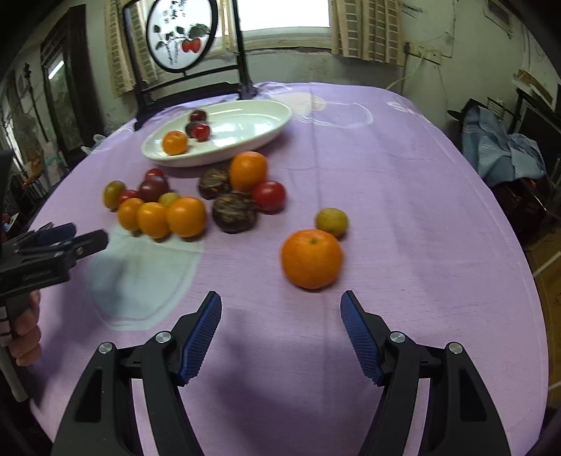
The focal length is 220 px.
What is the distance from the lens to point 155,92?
0.962 m

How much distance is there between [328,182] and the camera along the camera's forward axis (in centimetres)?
22.9

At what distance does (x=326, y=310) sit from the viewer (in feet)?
0.460

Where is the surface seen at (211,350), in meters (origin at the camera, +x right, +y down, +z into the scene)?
(-0.048, 0.076, 0.127)

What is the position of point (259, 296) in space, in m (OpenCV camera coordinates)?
(-0.016, 0.041, 0.152)

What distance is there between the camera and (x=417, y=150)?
267mm

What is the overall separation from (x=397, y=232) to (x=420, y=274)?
0.151 feet

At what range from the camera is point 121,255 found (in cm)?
18.5

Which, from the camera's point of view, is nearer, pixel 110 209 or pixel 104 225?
pixel 104 225

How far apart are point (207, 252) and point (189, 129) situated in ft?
0.866

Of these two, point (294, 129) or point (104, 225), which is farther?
point (294, 129)

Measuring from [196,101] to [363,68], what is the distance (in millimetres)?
845

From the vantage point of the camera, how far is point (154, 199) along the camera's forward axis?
0.208m

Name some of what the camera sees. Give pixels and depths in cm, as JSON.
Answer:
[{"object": "lone orange", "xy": [311, 259], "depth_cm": 13.5}, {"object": "white oval plate", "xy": [252, 119], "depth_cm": 36.1}, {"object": "small yellow-green fruit", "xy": [331, 221], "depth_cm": 16.8}]

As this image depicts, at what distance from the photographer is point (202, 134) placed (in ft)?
0.995

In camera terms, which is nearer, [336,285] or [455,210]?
[336,285]

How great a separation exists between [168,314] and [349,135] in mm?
327

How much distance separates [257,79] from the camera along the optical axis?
3.032 ft
